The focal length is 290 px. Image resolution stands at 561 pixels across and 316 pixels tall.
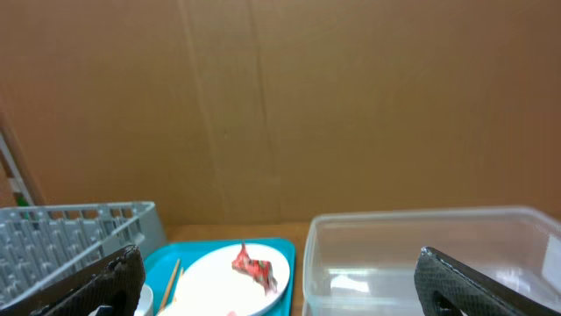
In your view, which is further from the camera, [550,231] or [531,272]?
[531,272]

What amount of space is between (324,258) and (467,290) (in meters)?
0.43

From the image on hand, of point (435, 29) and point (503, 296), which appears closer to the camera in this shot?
point (503, 296)

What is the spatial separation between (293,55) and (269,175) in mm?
265

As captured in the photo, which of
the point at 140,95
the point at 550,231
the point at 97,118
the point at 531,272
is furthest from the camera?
the point at 97,118

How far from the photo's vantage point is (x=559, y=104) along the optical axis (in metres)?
0.50

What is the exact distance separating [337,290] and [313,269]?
3.84 inches

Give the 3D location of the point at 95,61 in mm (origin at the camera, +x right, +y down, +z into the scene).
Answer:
(-432, -226, 666)

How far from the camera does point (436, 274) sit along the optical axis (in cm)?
8.3

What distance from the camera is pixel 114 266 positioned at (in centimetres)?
8.0

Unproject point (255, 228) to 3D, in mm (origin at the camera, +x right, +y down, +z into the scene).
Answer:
(-53, 171, 677)

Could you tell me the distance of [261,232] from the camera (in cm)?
65.9

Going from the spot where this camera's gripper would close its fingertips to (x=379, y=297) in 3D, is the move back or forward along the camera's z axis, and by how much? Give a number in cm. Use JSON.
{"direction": "forward", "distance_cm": 31.4}

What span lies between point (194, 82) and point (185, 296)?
1.404ft

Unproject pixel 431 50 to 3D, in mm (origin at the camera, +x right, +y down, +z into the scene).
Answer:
(281, -194, 516)

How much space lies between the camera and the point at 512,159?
0.54m

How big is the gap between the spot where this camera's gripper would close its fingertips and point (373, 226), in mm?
387

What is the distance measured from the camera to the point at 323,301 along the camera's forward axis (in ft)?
0.96

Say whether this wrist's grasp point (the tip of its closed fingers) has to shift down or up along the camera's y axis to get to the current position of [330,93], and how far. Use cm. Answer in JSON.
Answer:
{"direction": "up", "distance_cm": 16.3}

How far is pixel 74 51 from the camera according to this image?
2.197ft

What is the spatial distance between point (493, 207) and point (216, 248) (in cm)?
57.7

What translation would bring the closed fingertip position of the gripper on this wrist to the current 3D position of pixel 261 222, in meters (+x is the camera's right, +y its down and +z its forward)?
(-0.039, 0.127, 0.606)

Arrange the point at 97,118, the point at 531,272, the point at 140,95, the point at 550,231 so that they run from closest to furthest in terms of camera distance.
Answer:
the point at 550,231, the point at 531,272, the point at 140,95, the point at 97,118

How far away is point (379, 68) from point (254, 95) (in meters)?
0.26

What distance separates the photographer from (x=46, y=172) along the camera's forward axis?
2.695ft

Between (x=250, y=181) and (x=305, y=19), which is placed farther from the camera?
(x=250, y=181)

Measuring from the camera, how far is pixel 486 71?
0.51 meters
